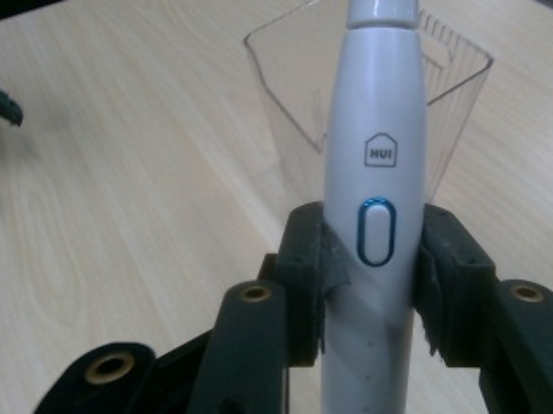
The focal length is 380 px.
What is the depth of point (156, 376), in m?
0.06
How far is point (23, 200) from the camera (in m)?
0.29
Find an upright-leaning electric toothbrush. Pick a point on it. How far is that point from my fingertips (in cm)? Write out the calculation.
Where the fingertips would meet: at (362, 228), depth ~ 11.2 cm
Upright-leaning electric toothbrush: at (375, 142), depth ~ 8.1 cm
Forward = object depth - fingertip depth = 8.1 - 11.2 = -3.1 cm
Right of the fingertips ~ 0.0 cm
Down from the fingertips ~ -2.0 cm
Distance = sqrt(forward**2 + right**2 + down**2) = sqrt((-3.1)**2 + 0.0**2 + (-2.0)**2) = 3.7 cm
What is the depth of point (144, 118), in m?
0.33
